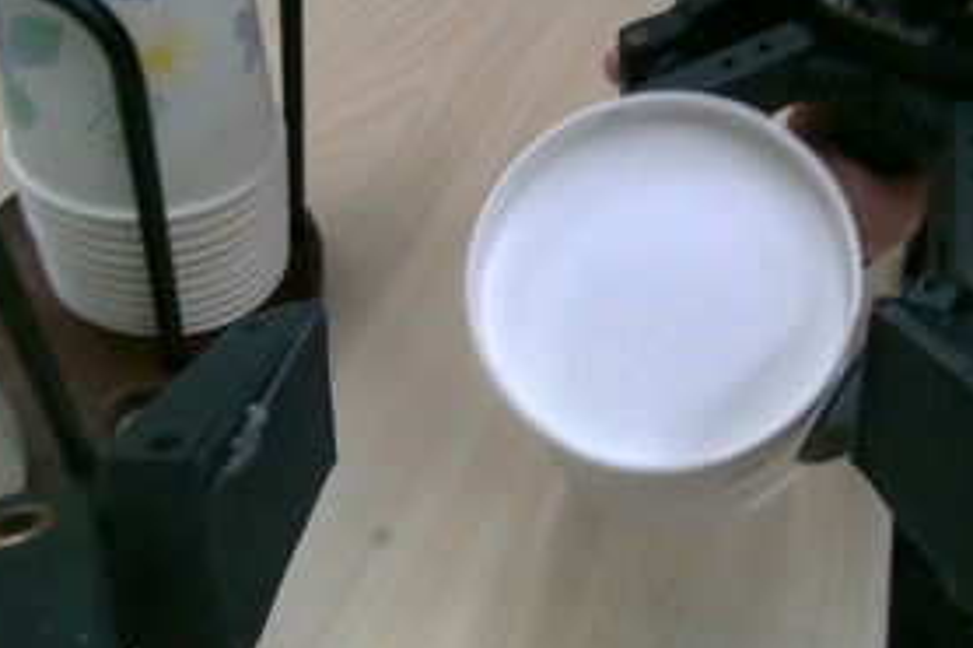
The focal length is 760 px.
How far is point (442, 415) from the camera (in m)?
0.249
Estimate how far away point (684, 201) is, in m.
0.108
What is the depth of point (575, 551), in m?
0.229
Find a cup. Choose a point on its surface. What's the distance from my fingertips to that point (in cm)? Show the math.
Where the fingertips would meet: at (586, 348), depth ≈ 11.4 cm
Cup: at (663, 271), depth ≈ 10.7 cm
Ahead = object depth - fingertip depth = 10.7 - 11.4 = -0.7 cm
Right of the fingertips ≈ 1.0 cm
Down from the fingertips ≈ -1.1 cm
Straight-line distance = √(ahead² + right² + down²) = √((-0.7)² + 1.0² + (-1.1)²) = 1.6 cm
